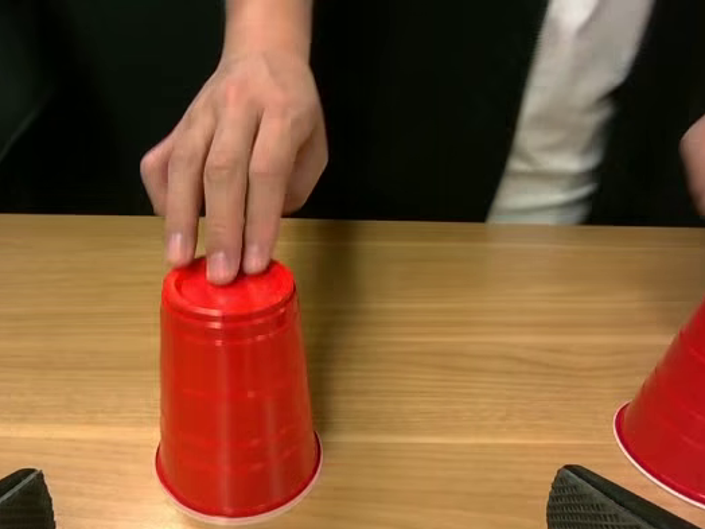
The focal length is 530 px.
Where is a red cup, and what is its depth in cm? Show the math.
Location: (238, 454)
Opposite edges: (161, 388), (308, 393)
Size in the image = √((308 - 161)² + (393 - 388)²) = 147 px
Physical size ≈ 7.1 cm
Distance from the camera = focal length · physical size / size in the image = 530 · 7.1 / 147 = 25.6 cm
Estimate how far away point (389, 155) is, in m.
0.619
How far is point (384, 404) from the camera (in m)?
0.343
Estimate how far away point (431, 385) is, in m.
0.360
